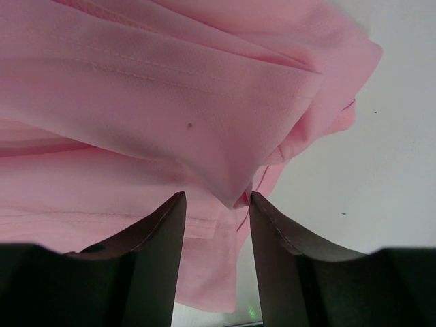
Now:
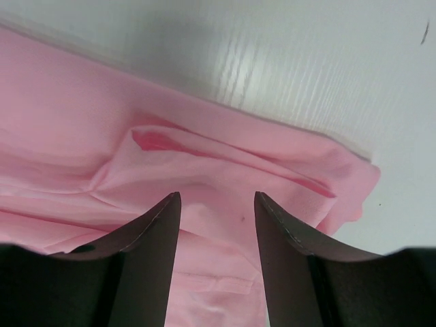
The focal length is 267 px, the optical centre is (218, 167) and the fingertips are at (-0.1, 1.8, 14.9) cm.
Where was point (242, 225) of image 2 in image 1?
[190, 134]
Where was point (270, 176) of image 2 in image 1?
[221, 54]
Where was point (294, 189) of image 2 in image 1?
[259, 71]
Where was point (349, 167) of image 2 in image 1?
[340, 33]
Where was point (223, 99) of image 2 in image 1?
out of view
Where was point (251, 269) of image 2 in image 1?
[211, 204]
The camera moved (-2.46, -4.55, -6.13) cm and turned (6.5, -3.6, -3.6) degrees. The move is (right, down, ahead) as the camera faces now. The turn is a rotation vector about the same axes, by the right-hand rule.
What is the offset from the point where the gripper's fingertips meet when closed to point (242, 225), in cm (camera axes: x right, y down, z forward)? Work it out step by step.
Same point in image 1: (190, 134)
Lens distortion: small
Without the rotation = (190, 134) rotated by (-6.5, 3.6, 3.6) degrees = (208, 163)
Parallax in y = 163 - 225 = -62 px
Pixels from centre = 163 - 167 = -4 px
Depth = (focal length * move down - pixels from centre * move ahead) / parallax = (267 * (-4.55) - (-4) * (-6.13)) / (-62) = (-1214.85 - 24.52) / (-62) = -1239.37 / (-62) = 20.0 cm
Right of the camera = (x - centre x) * depth / focal length = (242 - 218) * 20.0 / 267 = 1.8 cm
Down from the camera = (y - centre y) * depth / focal length = (225 - 167) * 20.0 / 267 = 4.3 cm
Offset = (right, down, depth) - fingertips = (1.8, 4.3, 20.0) - (-0.1, 1.8, 14.9) = (1.9, 2.5, 5.1) cm
Is that point where the fingertips would close? no
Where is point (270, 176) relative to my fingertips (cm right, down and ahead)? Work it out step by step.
Same point in image 1: (221, 54)
Lens distortion: small
Without the rotation = (221, 54) rotated by (-6.5, 3.6, 3.6) degrees = (243, 89)
Parallax in y = 89 - 176 = -87 px
Pixels from centre = 89 - 167 = -78 px
Depth = (focal length * move down - pixels from centre * move ahead) / parallax = (267 * (-4.55) - (-78) * (-6.13)) / (-87) = (-1214.85 - 478.14) / (-87) = -1692.99 / (-87) = 19.5 cm
Right of the camera = (x - centre x) * depth / focal length = (270 - 218) * 19.5 / 267 = 3.8 cm
Down from the camera = (y - centre y) * depth / focal length = (176 - 167) * 19.5 / 267 = 0.7 cm
Offset = (right, down, depth) - fingertips = (3.8, 0.7, 19.5) - (-0.1, 1.8, 14.9) = (3.9, -1.1, 4.6) cm
Is that point where the fingertips would close? no
